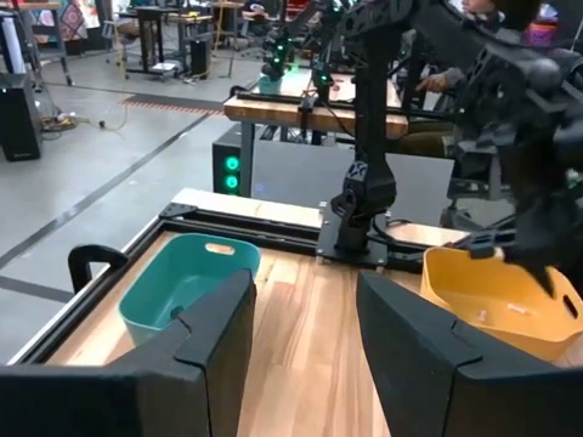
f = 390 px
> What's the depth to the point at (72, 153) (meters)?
3.37
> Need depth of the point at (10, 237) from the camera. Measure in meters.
2.21
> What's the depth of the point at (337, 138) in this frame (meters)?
1.73
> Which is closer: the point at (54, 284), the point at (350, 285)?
point at (350, 285)
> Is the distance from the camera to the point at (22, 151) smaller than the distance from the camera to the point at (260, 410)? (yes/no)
No.
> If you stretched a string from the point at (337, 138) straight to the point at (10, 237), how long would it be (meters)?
1.95
